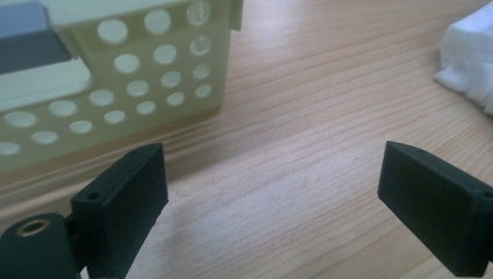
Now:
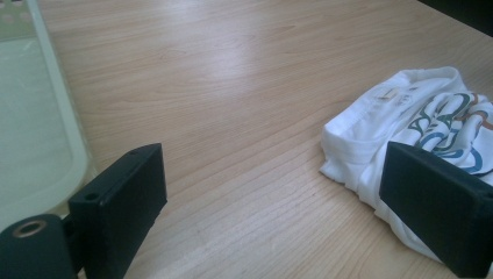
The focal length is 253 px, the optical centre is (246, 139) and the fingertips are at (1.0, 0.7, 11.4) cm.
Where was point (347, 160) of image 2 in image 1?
[483, 59]
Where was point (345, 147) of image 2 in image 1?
[485, 42]
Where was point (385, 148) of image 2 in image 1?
out of view
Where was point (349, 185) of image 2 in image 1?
[475, 92]
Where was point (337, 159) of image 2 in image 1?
[461, 64]
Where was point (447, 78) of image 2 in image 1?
out of view
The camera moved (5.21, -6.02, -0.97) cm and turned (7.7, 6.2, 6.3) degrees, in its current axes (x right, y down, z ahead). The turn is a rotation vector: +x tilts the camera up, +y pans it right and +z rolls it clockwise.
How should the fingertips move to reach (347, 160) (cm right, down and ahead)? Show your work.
In image 1: (483, 59)
Lens distortion: small
Without the rotation = (483, 59) rotated by (-7.7, -6.2, -6.3) degrees = (422, 79)
Disparity in y = 79 - 160 = -81 px
Pixels from centre = 79 - 139 = -60 px
Depth = (focal length * move down - pixels from centre * move ahead) / disparity = (253 * (-6.02) - (-60) * (-0.97)) / (-81) = (-1523.06 - 58.2) / (-81) = -1581.26 / (-81) = 19.5 cm
Right of the camera = (x - centre x) * depth / focal length = (347 - 246) * 19.5 / 253 = 7.8 cm
Down from the camera = (y - centre y) * depth / focal length = (160 - 139) * 19.5 / 253 = 1.6 cm
From the fingertips = (right, down, depth) - fingertips = (7.8, 1.6, 19.5) - (1.0, 0.7, 11.4) = (6.8, 0.9, 8.1) cm
Between the fingers? no
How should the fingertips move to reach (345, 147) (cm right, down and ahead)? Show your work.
In image 1: (485, 42)
Lens distortion: small
Without the rotation = (485, 42) rotated by (-7.7, -6.2, -6.3) degrees = (421, 65)
Disparity in y = 65 - 147 = -82 px
Pixels from centre = 65 - 139 = -74 px
Depth = (focal length * move down - pixels from centre * move ahead) / disparity = (253 * (-6.02) - (-74) * (-0.97)) / (-82) = (-1523.06 - 71.78) / (-82) = -1594.84 / (-82) = 19.4 cm
Right of the camera = (x - centre x) * depth / focal length = (345 - 246) * 19.4 / 253 = 7.6 cm
Down from the camera = (y - centre y) * depth / focal length = (147 - 139) * 19.4 / 253 = 0.6 cm
From the fingertips = (right, down, depth) - fingertips = (7.6, 0.6, 19.4) - (1.0, 0.7, 11.4) = (6.6, -0.1, 8.0) cm
Between the fingers? no
